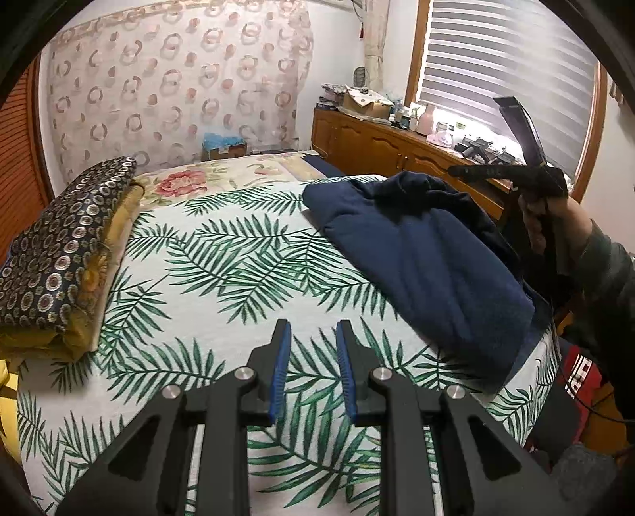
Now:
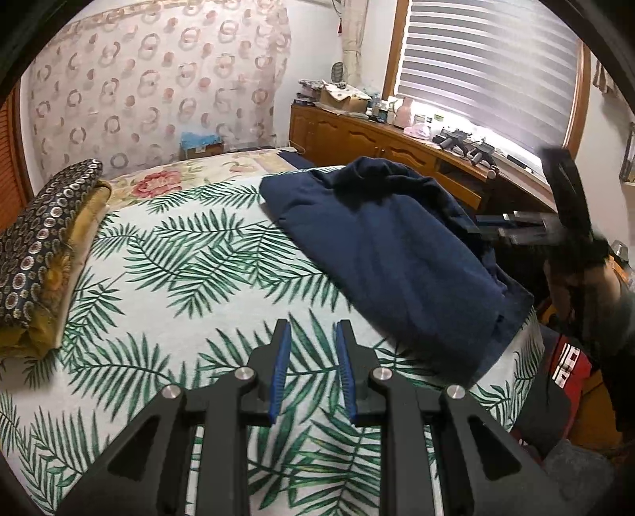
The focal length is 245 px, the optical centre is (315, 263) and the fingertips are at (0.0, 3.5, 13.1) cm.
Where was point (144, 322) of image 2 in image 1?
[193, 326]
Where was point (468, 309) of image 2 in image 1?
[500, 319]
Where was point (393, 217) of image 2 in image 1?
[432, 231]
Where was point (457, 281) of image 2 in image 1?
[489, 291]
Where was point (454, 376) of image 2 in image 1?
[488, 380]
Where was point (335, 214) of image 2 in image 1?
[377, 225]
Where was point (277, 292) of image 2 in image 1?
[329, 300]
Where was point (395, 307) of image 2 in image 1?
[440, 318]
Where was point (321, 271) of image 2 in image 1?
[368, 281]
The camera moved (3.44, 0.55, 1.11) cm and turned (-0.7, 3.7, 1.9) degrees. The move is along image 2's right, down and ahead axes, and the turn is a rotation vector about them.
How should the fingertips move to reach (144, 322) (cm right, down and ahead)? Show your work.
Same point in image 1: (193, 326)
Lens distortion: too large to triangulate
Estimated depth ≈ 17.3 cm
Right of the camera ≈ -15.1 cm
Down from the camera ≈ 5.2 cm
Offset = (right, down, depth) − fingertips = (-15.1, 5.2, 17.3) − (0.0, 3.5, 13.1) = (-15.1, 1.7, 4.2) cm
Would the fingertips close on that exact spot? no
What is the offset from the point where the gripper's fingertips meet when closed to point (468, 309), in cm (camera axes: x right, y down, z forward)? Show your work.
Same point in image 1: (500, 319)
Lens distortion: too large to triangulate
Estimated depth ≈ 15.9 cm
Right of the camera ≈ 11.9 cm
Down from the camera ≈ 3.6 cm
Offset = (right, down, depth) − fingertips = (11.9, 3.6, 15.9) − (0.0, 3.5, 13.1) = (11.9, 0.1, 2.8) cm
Would the fingertips close on that exact spot? no
